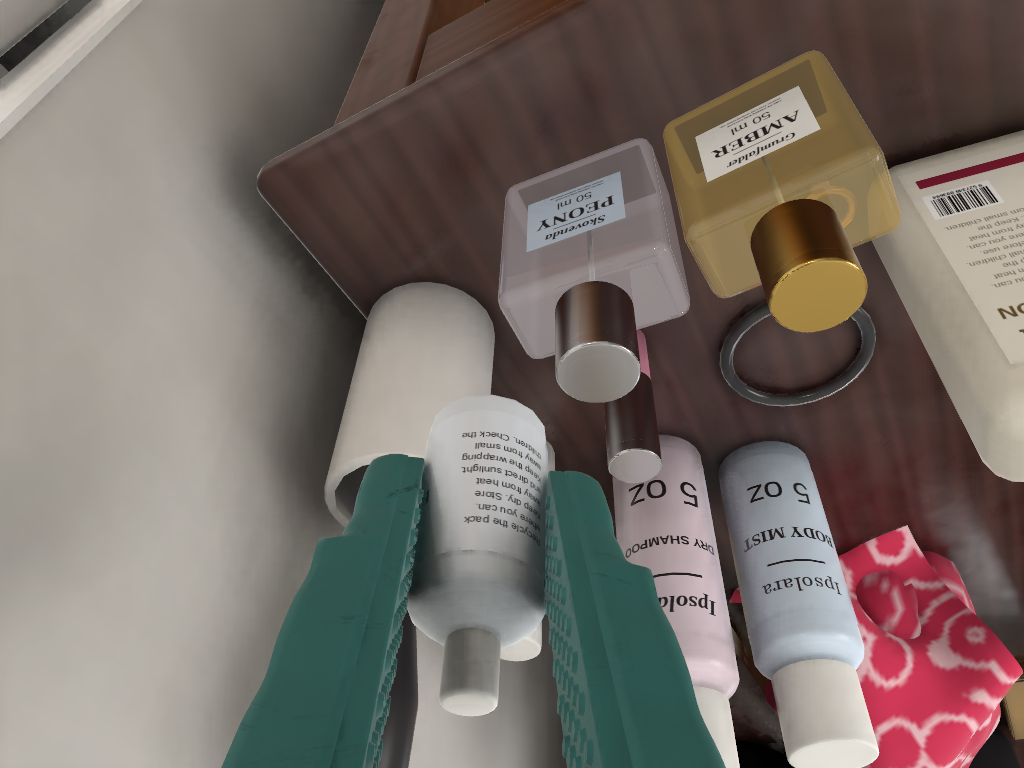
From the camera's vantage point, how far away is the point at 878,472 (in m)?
0.431

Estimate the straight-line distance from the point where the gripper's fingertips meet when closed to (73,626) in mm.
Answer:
129

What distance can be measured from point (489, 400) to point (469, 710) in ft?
0.200

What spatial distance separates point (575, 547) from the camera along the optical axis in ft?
0.437

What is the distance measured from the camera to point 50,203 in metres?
0.253

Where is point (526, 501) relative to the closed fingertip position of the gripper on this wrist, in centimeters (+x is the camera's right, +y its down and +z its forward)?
(0.9, -0.2, -1.5)

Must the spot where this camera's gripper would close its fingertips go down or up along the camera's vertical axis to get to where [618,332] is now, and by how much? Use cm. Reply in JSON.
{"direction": "up", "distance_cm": 4.0}

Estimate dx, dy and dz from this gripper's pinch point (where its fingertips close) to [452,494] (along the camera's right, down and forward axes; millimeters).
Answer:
(-5, -3, -17)

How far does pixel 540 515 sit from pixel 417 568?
0.026 m

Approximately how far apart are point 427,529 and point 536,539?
0.067ft

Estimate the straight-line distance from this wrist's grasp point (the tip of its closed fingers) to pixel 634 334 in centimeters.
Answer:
9.8

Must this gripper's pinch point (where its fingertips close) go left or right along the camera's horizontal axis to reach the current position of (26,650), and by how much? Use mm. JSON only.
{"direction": "left", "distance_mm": 117}

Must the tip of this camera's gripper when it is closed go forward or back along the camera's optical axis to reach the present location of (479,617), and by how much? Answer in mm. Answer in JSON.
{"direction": "back", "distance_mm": 29}

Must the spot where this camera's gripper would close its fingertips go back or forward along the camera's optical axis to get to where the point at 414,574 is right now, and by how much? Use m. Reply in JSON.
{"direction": "back", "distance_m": 0.023}

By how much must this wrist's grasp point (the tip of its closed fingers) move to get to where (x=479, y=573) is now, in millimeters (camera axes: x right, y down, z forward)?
(1, 8, -30)

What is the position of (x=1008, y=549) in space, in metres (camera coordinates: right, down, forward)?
(0.300, 0.100, 0.478)

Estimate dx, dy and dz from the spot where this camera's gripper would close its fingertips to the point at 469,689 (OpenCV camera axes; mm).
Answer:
(-1, 26, -37)

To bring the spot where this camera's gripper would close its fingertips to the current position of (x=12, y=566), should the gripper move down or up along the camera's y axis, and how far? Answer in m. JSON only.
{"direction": "down", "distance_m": 0.023}

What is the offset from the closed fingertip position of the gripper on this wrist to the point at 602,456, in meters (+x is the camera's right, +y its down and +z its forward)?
(0.055, 0.015, 0.264)

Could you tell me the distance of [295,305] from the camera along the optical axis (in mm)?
357
